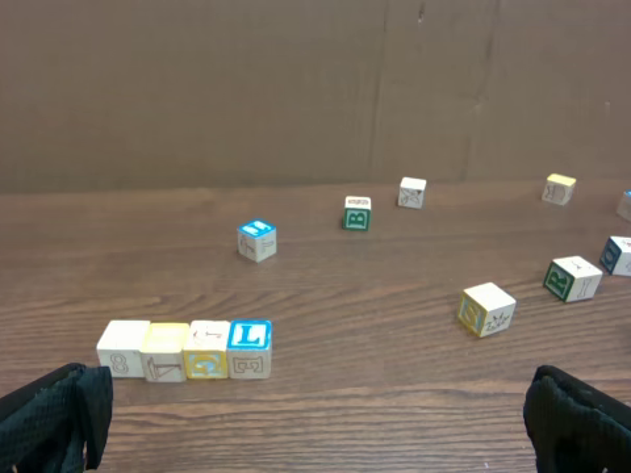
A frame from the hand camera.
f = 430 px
The distance between the lens and the spot at x=208, y=171 is 60.1 cm.
The spot at x=41, y=306 has a depth from the camera of 37.0 cm.
Measured from the camera, the spot at x=601, y=134 is 62.1 cm away.
With the spot at x=55, y=390 set to zero depth, the spot at x=418, y=355 sits at 25.6 cm.
Seen from the camera, the spot at x=362, y=191 lies at a depth of 60.0 cm.
The distance from the camera to the spot at x=392, y=313 is 37.5 cm.
Between the spot at x=418, y=355 and the spot at x=41, y=306, the distance is 32.7 cm.
Going straight from the spot at x=55, y=390 to the spot at x=362, y=191 covers 54.3 cm.
